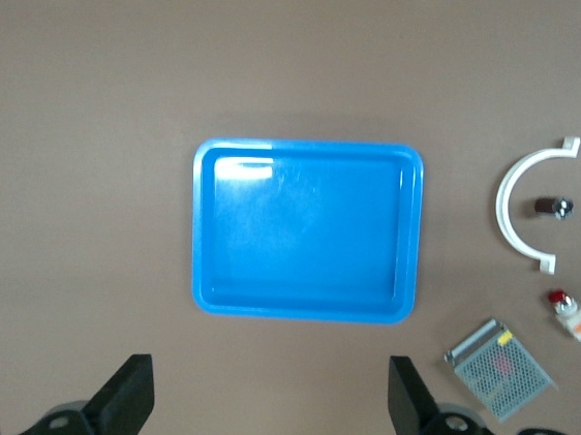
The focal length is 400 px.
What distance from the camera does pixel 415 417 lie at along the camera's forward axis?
0.377 feet

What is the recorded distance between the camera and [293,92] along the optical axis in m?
0.60

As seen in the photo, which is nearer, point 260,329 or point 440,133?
point 440,133

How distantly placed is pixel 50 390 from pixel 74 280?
19.7 cm

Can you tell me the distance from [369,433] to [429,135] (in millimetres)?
483

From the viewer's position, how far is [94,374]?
25.97 inches

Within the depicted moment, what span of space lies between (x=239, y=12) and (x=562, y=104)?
0.49m

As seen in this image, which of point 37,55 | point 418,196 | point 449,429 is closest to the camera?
point 449,429

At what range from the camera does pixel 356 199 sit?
609 mm

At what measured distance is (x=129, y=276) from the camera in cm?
64.2

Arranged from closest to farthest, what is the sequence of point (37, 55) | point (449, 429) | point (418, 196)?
1. point (449, 429)
2. point (418, 196)
3. point (37, 55)

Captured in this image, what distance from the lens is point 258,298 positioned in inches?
24.78

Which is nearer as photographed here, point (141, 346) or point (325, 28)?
point (325, 28)

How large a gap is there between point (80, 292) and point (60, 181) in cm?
18.2

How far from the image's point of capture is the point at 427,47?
585mm

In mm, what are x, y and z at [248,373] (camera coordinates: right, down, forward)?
(-68, 254, 644)

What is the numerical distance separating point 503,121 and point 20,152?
29.29 inches

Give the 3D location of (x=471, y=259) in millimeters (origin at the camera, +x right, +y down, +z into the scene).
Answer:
(278, 65, 607)

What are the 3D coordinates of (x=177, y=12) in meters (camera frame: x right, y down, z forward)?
(-0.169, -0.305, 0.603)

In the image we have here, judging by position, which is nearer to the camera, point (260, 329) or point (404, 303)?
point (404, 303)

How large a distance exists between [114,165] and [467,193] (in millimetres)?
544

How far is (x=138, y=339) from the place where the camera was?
650 millimetres

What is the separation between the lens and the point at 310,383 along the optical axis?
640mm
